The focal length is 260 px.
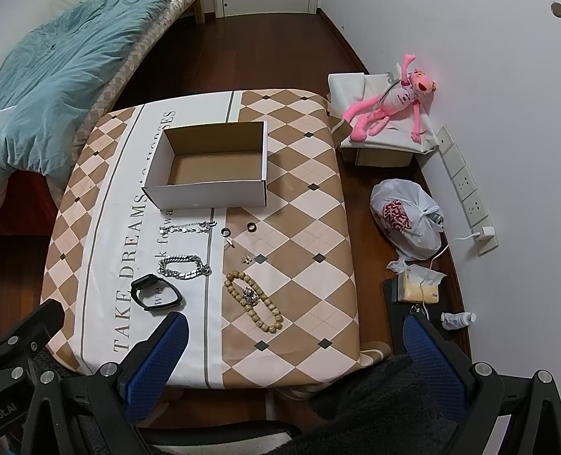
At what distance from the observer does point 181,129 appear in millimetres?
383

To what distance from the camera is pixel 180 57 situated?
1.406 m

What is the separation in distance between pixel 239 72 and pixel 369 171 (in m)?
0.964

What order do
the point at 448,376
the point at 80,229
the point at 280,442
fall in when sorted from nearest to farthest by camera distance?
the point at 448,376, the point at 280,442, the point at 80,229

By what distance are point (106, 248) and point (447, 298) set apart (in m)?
0.958

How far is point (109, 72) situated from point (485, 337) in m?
1.433

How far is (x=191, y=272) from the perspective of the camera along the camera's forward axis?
13.70 inches

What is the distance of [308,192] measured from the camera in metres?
0.407

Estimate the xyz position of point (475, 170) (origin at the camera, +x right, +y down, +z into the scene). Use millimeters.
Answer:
(573, -181, 586)

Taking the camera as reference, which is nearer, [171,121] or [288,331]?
[288,331]

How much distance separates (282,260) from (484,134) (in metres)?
0.669

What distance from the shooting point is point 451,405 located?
0.180 ft

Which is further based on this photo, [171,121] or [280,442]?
[171,121]

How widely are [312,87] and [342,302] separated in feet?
4.101

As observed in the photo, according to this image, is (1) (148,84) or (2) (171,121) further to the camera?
(1) (148,84)

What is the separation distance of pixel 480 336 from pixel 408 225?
0.442 m

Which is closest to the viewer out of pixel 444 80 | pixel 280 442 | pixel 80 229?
pixel 280 442

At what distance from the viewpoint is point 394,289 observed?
0.758m

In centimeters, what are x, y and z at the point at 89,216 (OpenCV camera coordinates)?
(-36.2, -2.7, 38.7)

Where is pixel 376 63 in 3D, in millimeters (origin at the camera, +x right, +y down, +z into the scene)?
(484, -869, 1074)

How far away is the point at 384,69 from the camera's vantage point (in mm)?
1016

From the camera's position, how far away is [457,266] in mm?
711

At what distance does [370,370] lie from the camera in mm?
343
